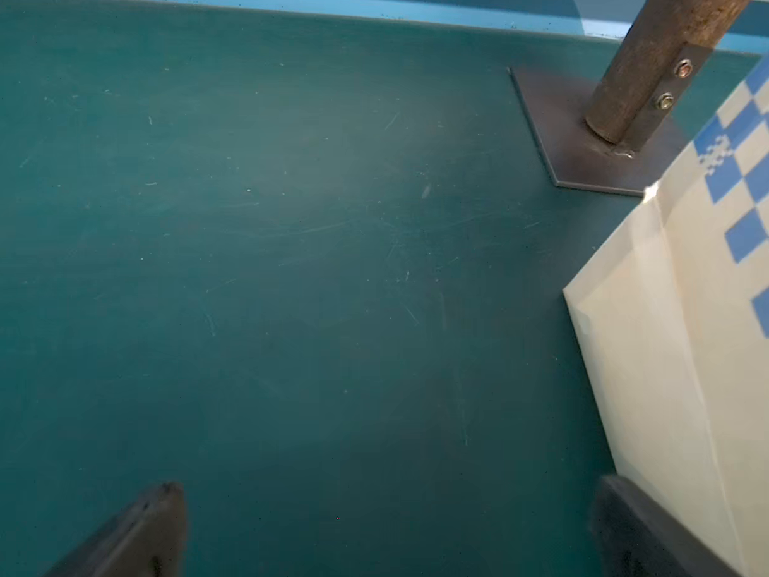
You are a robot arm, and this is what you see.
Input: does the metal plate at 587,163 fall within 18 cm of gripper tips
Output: no
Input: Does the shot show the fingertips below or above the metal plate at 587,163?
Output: below
